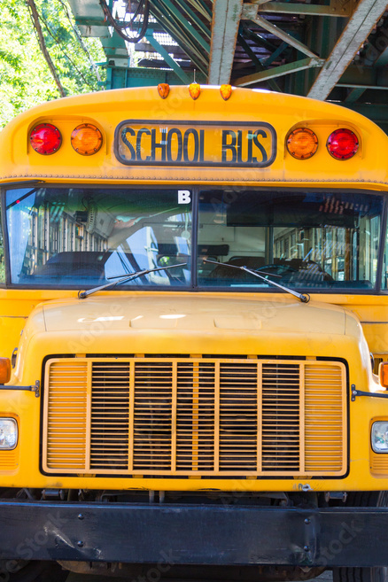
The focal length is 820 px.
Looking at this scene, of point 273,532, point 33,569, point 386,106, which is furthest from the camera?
point 386,106

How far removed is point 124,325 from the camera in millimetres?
3705

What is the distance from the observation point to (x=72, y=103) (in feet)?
14.9

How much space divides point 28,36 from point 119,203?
22081mm

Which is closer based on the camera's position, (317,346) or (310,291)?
(317,346)

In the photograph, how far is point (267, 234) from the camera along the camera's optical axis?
15.3 ft

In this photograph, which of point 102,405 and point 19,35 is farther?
point 19,35

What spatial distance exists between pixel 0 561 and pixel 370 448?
1975mm

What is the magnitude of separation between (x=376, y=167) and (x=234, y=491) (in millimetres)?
2090

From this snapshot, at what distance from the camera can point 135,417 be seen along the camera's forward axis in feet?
11.7

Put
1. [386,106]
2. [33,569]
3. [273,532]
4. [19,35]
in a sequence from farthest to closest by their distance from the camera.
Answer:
[19,35] → [386,106] → [33,569] → [273,532]

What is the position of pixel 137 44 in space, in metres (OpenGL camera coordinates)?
(-0.81, 3.56, -12.01)

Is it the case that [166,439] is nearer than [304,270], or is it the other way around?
[166,439]

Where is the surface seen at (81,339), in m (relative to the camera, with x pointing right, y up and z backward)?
(-0.50, -0.22, -3.63)

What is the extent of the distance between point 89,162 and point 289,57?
6763 mm

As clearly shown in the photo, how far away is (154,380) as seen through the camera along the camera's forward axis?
11.7 feet

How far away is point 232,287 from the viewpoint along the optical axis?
452 cm

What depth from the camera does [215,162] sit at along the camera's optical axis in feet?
15.0

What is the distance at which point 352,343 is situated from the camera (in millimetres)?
3752

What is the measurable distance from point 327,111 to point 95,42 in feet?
75.4

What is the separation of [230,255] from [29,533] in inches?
74.3

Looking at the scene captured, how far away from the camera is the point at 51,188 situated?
4.63 metres

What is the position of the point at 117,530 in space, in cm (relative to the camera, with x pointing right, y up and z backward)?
(-32, -101, -347)
